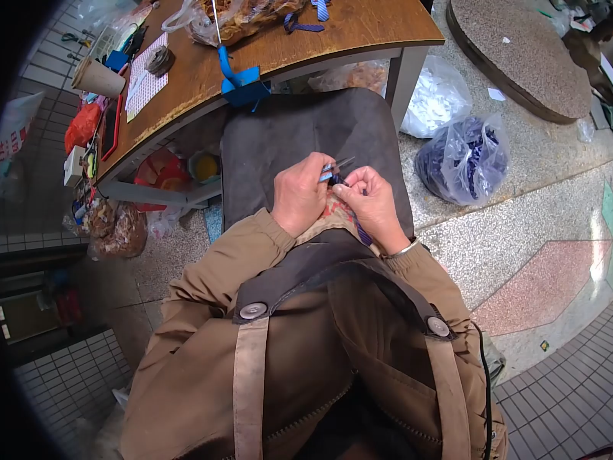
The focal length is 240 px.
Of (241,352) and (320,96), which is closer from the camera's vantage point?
(241,352)

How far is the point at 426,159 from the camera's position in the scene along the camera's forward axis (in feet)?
2.605

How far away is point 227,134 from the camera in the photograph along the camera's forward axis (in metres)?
0.422

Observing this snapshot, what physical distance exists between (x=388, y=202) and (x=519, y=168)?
1.011 m

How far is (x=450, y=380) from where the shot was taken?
0.126 meters

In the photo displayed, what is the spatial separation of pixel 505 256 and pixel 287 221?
1.029 metres

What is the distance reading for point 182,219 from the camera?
3.927 ft

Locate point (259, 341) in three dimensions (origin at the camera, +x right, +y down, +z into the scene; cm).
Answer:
(-3.8, 8.3, 16.1)

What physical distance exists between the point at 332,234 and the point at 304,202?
71 mm

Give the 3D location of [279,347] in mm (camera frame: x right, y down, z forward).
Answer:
(-22, 85, 157)

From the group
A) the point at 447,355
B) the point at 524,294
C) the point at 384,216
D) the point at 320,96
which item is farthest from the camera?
the point at 524,294

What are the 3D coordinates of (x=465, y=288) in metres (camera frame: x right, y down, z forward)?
(0.694, 0.268, 0.842)

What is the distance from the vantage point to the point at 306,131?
17.39 inches

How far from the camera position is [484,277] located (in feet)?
2.665

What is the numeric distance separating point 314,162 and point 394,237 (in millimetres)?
152

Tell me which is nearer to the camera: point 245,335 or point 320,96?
point 245,335

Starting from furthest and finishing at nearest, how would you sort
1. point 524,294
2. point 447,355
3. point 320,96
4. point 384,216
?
point 524,294 → point 320,96 → point 384,216 → point 447,355

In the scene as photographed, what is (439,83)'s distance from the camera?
73.4 centimetres

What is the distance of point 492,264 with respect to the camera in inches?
31.50

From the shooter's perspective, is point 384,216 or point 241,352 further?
point 384,216

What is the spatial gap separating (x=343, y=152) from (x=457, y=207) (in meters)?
0.756

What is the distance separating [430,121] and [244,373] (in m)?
0.965

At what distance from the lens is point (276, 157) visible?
17.07 inches
